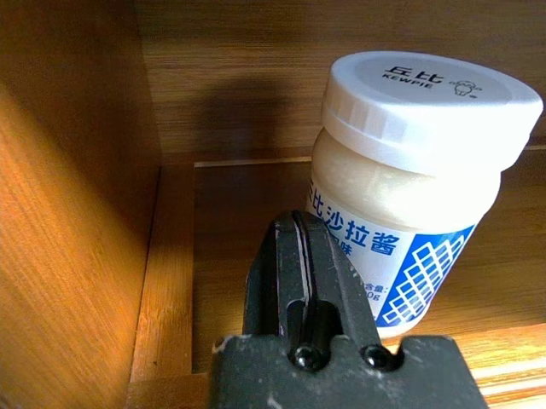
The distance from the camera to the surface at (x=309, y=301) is 7.0 cm.
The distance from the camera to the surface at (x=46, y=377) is 8.5 cm.
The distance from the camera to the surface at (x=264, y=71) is 24.0 cm.
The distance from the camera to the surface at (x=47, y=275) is 8.7 cm.
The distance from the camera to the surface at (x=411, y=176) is 8.2 cm.
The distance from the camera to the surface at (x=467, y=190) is 8.4 cm.
